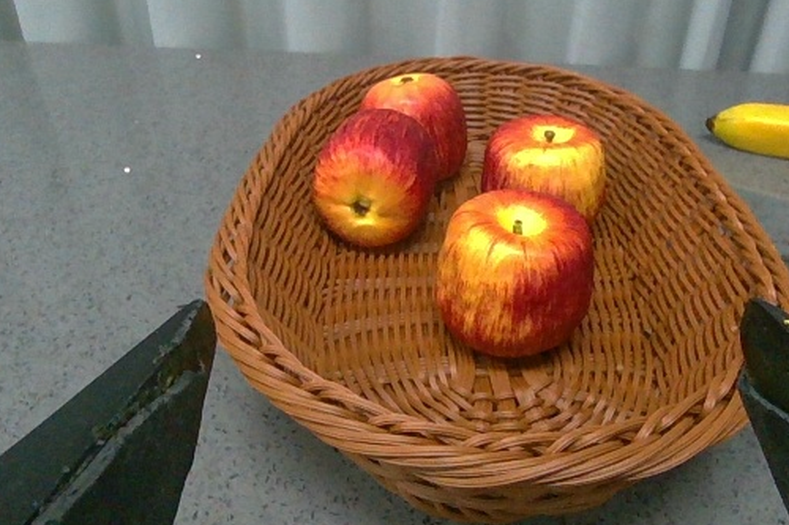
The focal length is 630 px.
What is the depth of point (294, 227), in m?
0.321
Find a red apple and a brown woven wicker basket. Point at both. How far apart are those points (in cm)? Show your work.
Red apple: at (422, 96), depth: about 37.5 cm
Brown woven wicker basket: at (332, 325), depth: about 29.7 cm
Difference across the image: about 12.6 cm
Depth difference = 37.5 - 29.7 = 7.8 cm
Straight-line distance = sqrt(difference across the image^2 + depth difference^2) = sqrt(12.6^2 + 7.8^2) = 14.8 cm
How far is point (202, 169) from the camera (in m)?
0.451
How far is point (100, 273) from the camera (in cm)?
34.9
